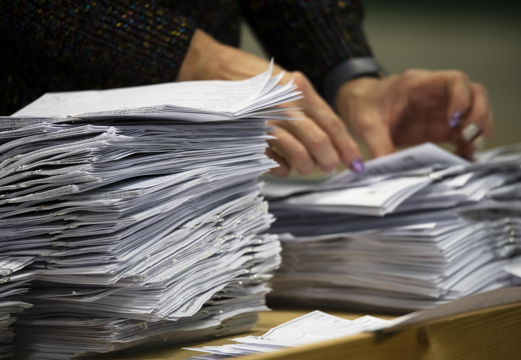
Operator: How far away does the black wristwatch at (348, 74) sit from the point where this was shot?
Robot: 78.8 cm
